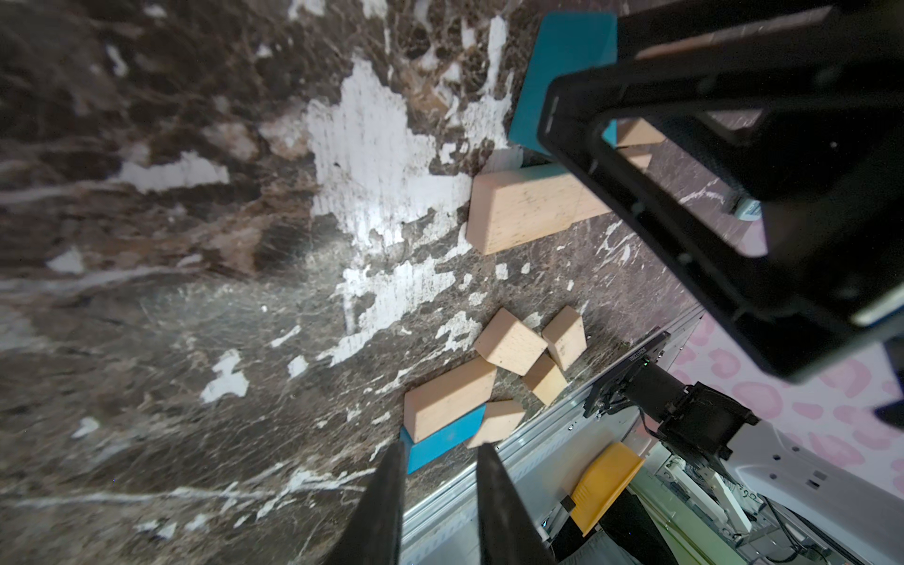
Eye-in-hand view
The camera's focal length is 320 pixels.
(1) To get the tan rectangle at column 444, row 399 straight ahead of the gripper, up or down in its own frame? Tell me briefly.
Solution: It's down in the gripper's frame.
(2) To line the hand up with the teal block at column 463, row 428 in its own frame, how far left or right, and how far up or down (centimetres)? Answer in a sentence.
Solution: It's 1.4 centimeters to the right and 9.0 centimeters down in the gripper's frame.
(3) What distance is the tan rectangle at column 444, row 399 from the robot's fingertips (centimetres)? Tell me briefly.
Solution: My estimate: 8.5 centimeters.
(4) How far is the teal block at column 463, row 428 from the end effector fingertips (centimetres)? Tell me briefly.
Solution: 12.5 centimeters from the fingertips.
